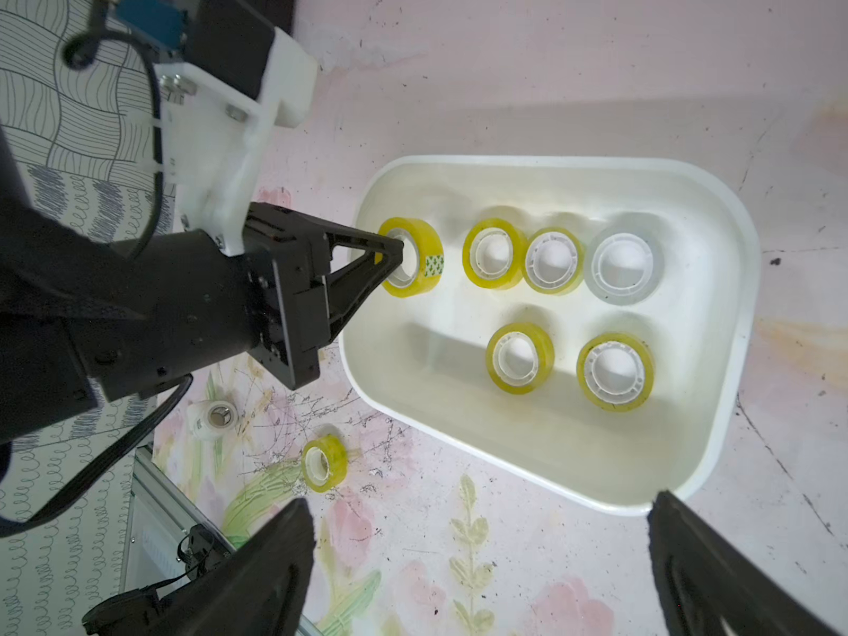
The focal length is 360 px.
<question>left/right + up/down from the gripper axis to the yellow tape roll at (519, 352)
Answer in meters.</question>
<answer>The gripper should go 0.030 meters right and 0.058 meters down.</answer>
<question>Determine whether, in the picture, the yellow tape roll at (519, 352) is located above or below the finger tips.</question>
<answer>The yellow tape roll at (519, 352) appears above the finger tips in the picture.</answer>
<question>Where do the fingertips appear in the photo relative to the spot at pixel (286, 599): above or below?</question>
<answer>The fingertips appear above the spot at pixel (286, 599) in the photo.</answer>
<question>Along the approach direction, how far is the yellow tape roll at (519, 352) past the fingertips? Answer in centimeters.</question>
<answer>It's 16.5 centimeters.</answer>
